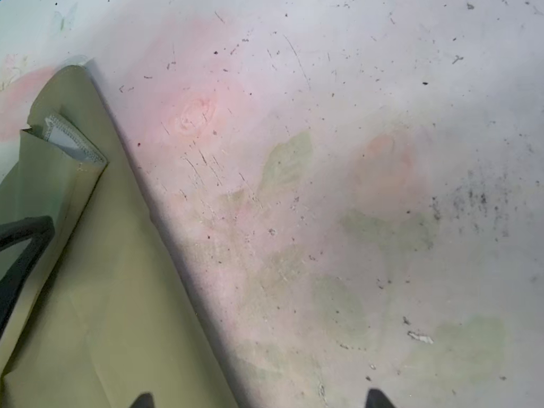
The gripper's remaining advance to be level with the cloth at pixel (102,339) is 0.132 meters.
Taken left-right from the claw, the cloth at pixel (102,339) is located 0.111 meters left.
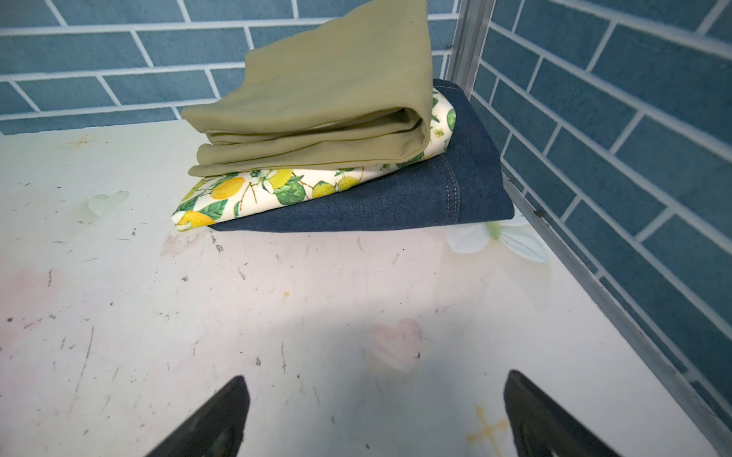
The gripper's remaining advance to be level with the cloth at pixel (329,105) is 0.123 meters.
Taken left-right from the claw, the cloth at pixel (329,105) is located 0.027 meters left.
